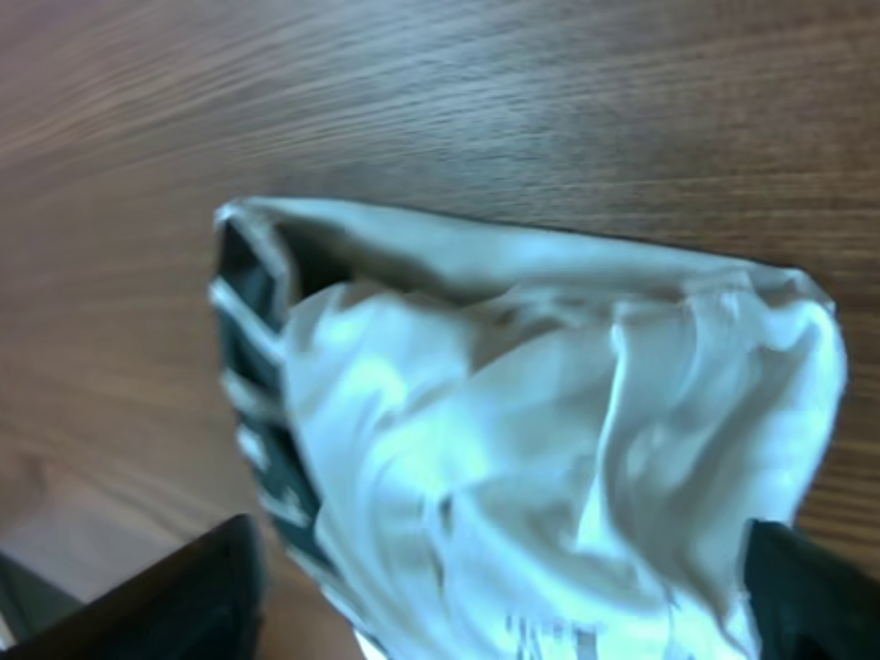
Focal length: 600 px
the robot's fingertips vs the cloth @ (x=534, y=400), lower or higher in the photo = lower
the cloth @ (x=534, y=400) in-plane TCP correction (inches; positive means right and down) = +0.2, -0.2
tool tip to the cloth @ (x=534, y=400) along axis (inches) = 1.4
